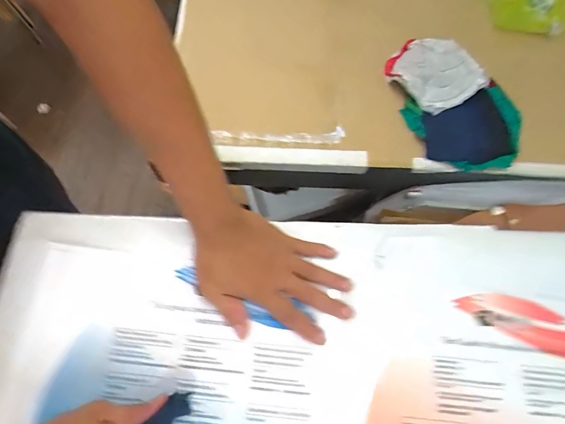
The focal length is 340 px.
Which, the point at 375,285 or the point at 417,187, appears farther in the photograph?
the point at 417,187

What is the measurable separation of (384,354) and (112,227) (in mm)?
330

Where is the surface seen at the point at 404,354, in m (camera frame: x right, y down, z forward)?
(0.128, 0.150, 0.361)

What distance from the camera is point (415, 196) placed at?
0.522 meters

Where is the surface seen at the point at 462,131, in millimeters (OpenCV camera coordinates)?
(280, -126, 534)

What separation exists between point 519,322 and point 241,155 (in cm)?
39.3

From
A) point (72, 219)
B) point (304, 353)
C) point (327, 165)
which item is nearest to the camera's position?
point (304, 353)

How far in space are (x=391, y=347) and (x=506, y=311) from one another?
14.0cm

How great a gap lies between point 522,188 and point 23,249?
671mm

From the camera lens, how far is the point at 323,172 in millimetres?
508

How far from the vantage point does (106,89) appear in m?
0.250

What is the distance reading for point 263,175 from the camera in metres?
0.533

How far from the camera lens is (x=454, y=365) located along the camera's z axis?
0.359 m

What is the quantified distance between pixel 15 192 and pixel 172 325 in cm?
28.9

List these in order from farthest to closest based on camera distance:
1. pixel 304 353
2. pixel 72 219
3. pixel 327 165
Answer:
pixel 327 165, pixel 72 219, pixel 304 353

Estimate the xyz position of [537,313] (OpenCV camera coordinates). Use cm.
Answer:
(28.3, 11.3, 38.2)

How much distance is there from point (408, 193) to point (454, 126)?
127mm

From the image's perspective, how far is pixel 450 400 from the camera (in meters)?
0.347

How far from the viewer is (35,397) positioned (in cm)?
32.5

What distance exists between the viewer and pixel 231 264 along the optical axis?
353 millimetres

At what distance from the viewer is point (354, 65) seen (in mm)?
602

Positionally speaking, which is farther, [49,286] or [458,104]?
[458,104]
